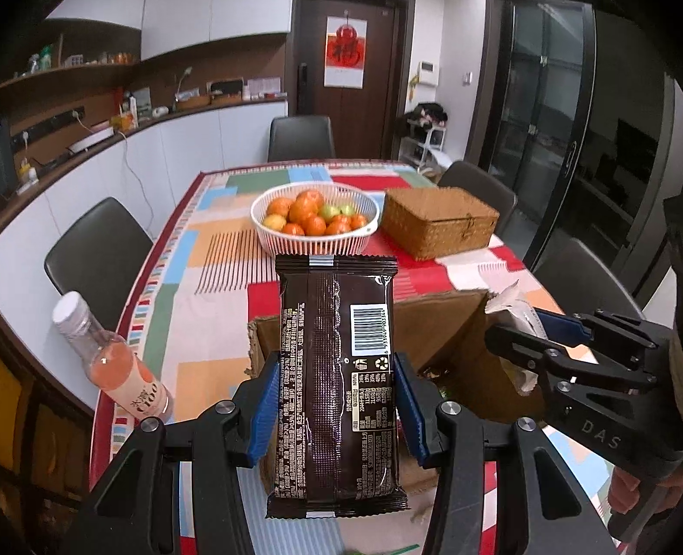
Is the dark brown snack pack seen at [336, 377] nearer to the camera than point [322, 262], or the other way round? -> dark brown snack pack seen at [336, 377]
How far back from the open cardboard box seen at [445, 325] is the woven lidded box seen at [440, 223] along the optical axis? (in m) -> 0.216
How far would I have to move to get from the dark brown snack pack seen at [336, 377] to the open cardboard box seen at [445, 325] in a straight line? (in m) -> 0.190
For this photo, is point [375, 133] or point [182, 351] closer to the camera? -> point [182, 351]
What distance separates point [146, 305] from the camera? (in m) -> 0.370
